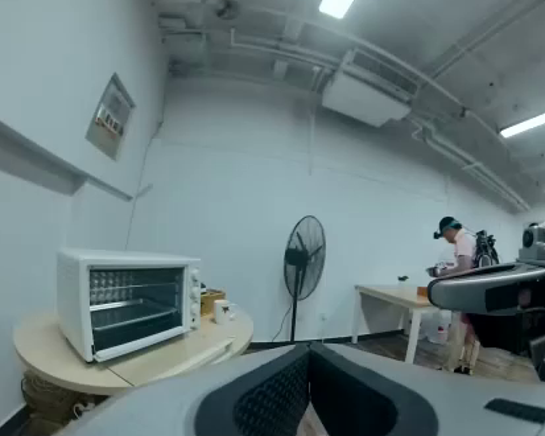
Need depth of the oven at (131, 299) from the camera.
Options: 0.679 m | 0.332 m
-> 0.679 m
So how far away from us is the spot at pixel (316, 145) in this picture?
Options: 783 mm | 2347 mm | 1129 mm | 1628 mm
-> 2347 mm
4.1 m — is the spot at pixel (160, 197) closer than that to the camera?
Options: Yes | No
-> Yes
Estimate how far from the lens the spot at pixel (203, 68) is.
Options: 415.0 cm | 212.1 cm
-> 212.1 cm
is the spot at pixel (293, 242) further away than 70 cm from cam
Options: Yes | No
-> Yes
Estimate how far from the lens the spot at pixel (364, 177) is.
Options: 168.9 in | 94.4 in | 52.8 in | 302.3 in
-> 94.4 in
